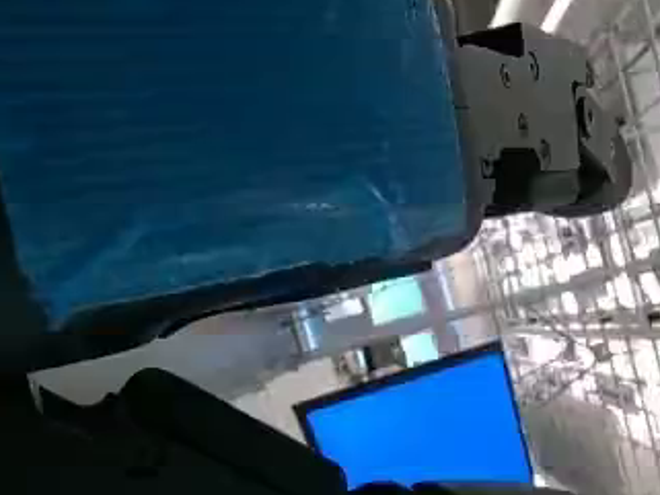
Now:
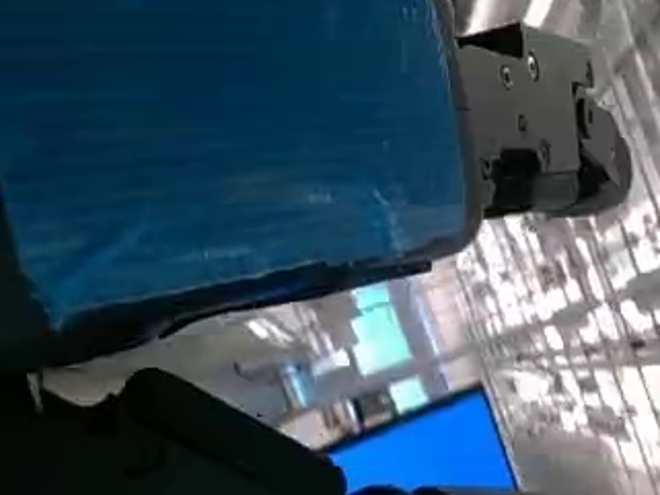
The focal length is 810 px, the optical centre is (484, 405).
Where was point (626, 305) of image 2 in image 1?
[645, 275]
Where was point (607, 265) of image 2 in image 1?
[630, 234]
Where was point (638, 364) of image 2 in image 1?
[653, 336]
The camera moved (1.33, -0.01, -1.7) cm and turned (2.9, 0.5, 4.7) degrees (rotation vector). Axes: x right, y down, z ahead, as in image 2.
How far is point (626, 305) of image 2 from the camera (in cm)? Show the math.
In image 1: (645, 275)
Lens distortion: small
With the camera's turn undone = (645, 275) rotated by (-2.9, -0.5, -4.7) degrees = (627, 305)
Disparity in x = 627 - 626 = 1 px, too small to triangulate
Depth by eye ≈ 497.2 cm
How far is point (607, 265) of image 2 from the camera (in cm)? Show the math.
In image 1: (630, 234)
Lens distortion: small
With the camera's turn undone = (630, 234) rotated by (-2.9, -0.5, -4.7) degrees = (609, 266)
Disparity in x = 609 - 607 = 2 px, too small to triangulate
Depth by eye ≈ 505.8 cm
